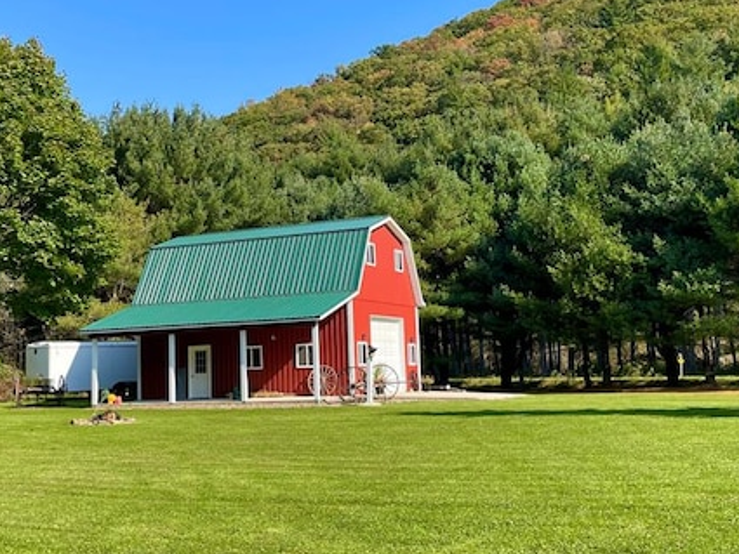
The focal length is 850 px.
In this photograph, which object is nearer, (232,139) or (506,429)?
(506,429)

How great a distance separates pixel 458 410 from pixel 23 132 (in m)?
10.6

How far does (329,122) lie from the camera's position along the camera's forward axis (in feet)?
206

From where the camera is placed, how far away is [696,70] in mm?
52144

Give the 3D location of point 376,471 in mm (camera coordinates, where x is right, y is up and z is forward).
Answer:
(75, -2217, 9667)

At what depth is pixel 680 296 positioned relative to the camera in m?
29.5

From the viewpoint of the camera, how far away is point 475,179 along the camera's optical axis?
40110 mm

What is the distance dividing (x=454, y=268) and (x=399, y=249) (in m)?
8.44

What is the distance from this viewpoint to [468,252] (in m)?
37.4

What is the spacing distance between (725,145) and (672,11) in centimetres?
3721

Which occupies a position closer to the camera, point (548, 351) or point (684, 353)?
point (684, 353)

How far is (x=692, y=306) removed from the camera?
30396mm

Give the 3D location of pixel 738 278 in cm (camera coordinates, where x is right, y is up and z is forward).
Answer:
(1305, -6, 3078)

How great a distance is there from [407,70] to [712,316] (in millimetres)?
46848

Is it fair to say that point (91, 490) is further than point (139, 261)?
No

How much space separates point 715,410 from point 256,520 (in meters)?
12.3

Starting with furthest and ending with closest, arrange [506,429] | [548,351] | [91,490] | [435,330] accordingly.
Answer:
[548,351] → [435,330] → [506,429] → [91,490]

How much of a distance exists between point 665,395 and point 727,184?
349 inches

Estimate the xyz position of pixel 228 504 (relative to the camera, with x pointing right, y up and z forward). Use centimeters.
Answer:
(-134, -216, 800)

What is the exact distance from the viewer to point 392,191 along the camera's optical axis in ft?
135

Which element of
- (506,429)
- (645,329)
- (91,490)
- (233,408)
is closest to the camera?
(91,490)

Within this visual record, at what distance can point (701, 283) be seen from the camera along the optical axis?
29.4 metres

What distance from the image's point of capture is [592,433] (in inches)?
504
